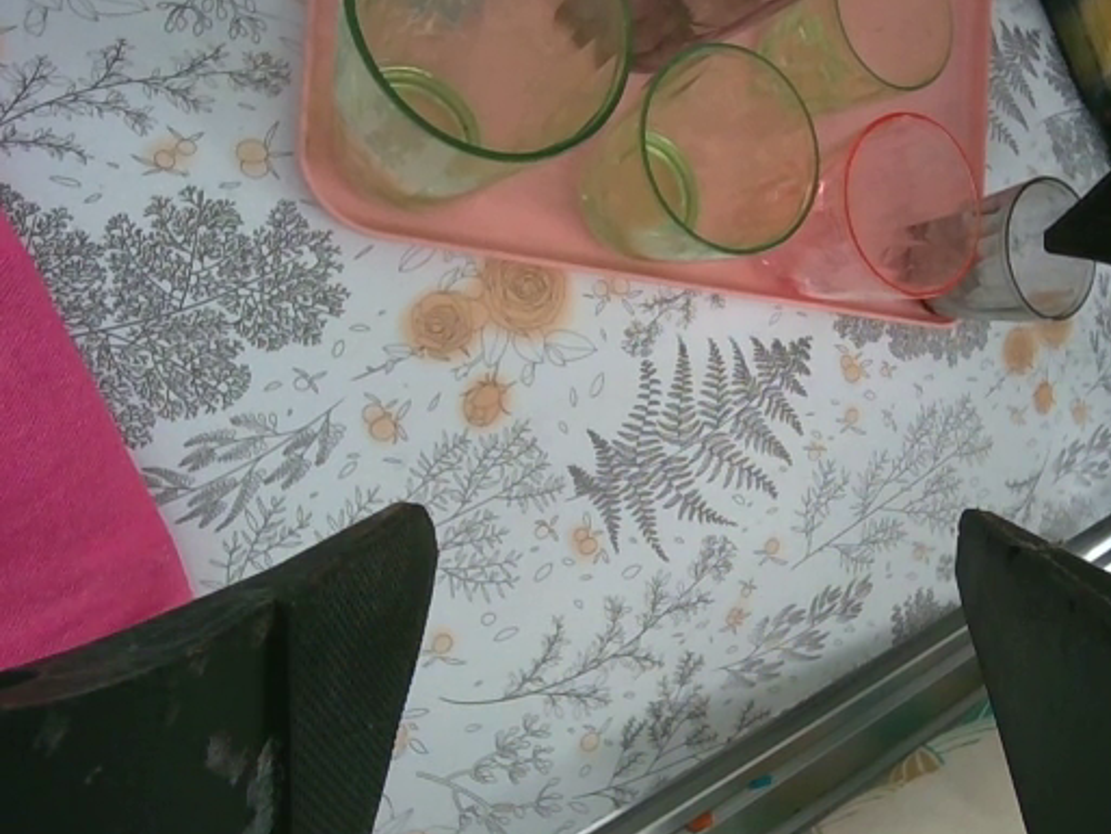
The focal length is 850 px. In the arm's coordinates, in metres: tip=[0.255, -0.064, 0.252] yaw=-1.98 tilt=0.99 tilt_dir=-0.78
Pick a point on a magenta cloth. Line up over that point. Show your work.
Magenta cloth: at (89, 557)
Spot straight below the gripper: (424, 475)
Gap right in the image ≈ -0.117 m
Gap up in the image ≈ -0.026 m
Image right, in the arm's axes = (cos(yaw), sin(yaw)) = (cos(-1.98), sin(-1.98)) = (-0.398, -0.917)
Image up, in the arm's axes = (-sin(yaw), cos(yaw)) = (0.917, -0.398)
Move = gap right × image right + gap up × image up = -0.117 × (-0.398, -0.917) + (-0.026) × (0.917, -0.398) = (0.023, 0.118) m
New position = tip + move = (0.255, -0.064) + (0.023, 0.118) = (0.278, 0.054) m
Length of the move = √(0.023² + 0.118²) = 0.120 m
Lined up before the move (within 0.02 m)? 0.120 ≥ 0.02, so no
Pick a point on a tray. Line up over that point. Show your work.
Tray: at (523, 219)
Spot straight below the gripper: (424, 475)
Gap right in the image ≈ 0.042 m
Gap up in the image ≈ 0.115 m
Image right, in the arm's axes = (cos(yaw), sin(yaw)) = (cos(-1.98), sin(-1.98)) = (-0.398, -0.917)
Image up, in the arm's axes = (-sin(yaw), cos(yaw)) = (0.917, -0.398)
Move = gap right × image right + gap up × image up = 0.042 × (-0.398, -0.917) + 0.115 × (0.917, -0.398) = (0.089, -0.084) m
New position = tip + move = (0.255, -0.064) + (0.089, -0.084) = (0.344, -0.148) m
Length of the move = √(0.089² + (-0.084)²) = 0.122 m
Lined up before the move (within 0.02 m)? 0.122 ≥ 0.02, so no
